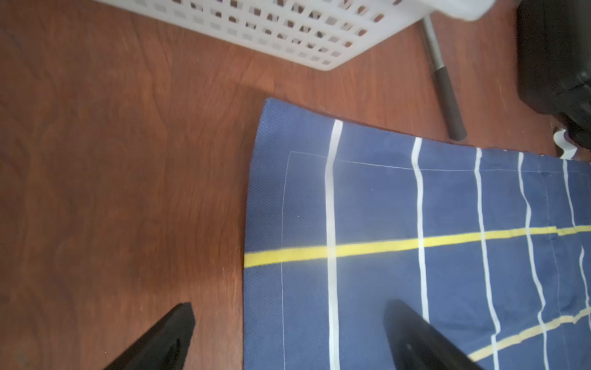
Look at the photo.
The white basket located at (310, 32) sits 15.1 cm from the gripper's fingertips.
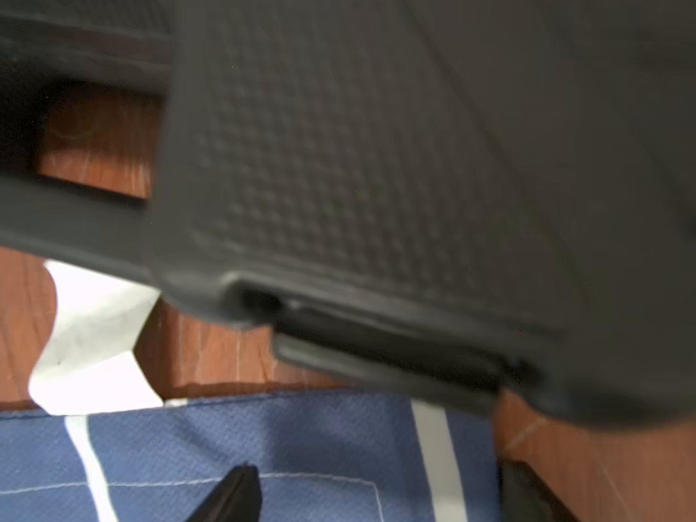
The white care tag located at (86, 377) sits 9.7 cm from the gripper's fingertips.
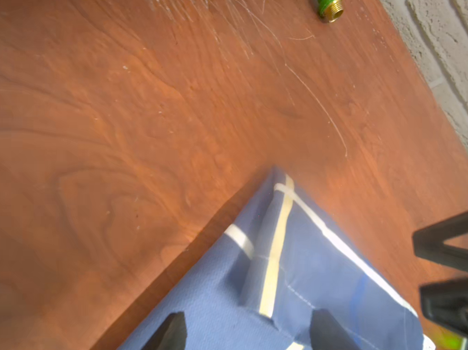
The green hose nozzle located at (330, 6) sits 30.9 cm from the gripper's fingertips.
